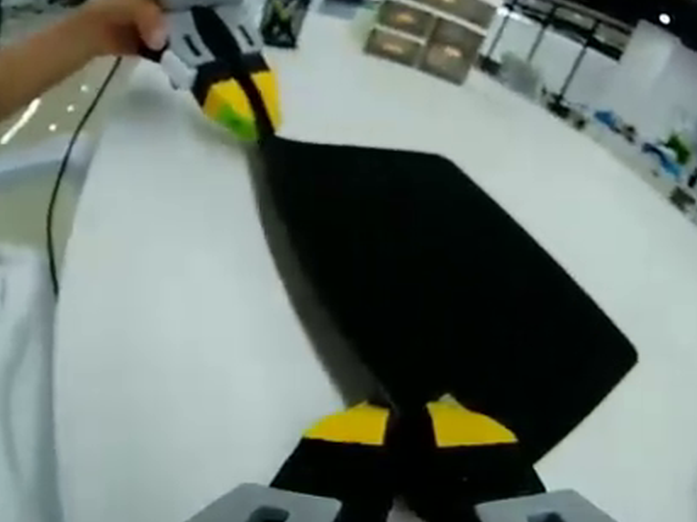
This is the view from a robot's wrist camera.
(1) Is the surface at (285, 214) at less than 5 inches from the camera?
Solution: no
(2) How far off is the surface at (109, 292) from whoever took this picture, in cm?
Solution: 13.0 centimeters
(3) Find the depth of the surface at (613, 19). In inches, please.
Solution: 132.8 inches
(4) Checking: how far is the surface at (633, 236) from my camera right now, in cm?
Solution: 35.5 centimeters
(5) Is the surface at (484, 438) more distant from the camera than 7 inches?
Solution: no
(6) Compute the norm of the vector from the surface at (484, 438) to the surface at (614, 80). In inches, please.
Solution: 228.7 inches
